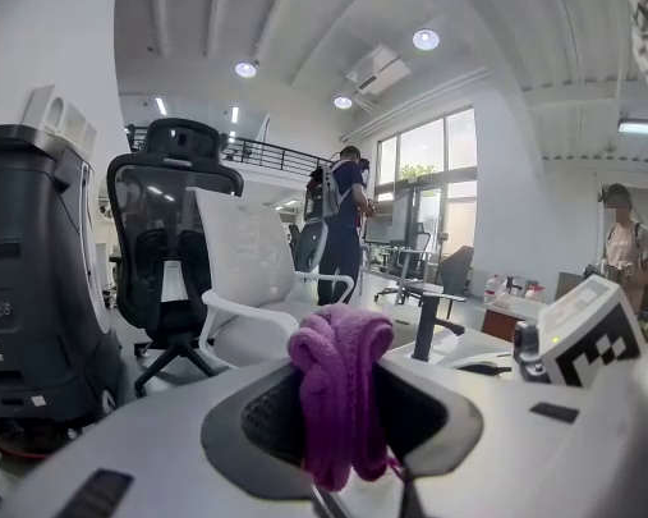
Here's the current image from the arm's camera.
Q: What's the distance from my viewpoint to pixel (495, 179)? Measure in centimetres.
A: Approximately 284.4 centimetres
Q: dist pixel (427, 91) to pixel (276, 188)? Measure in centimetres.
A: Approximately 481.9 centimetres
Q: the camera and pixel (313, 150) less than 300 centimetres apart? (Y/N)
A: N
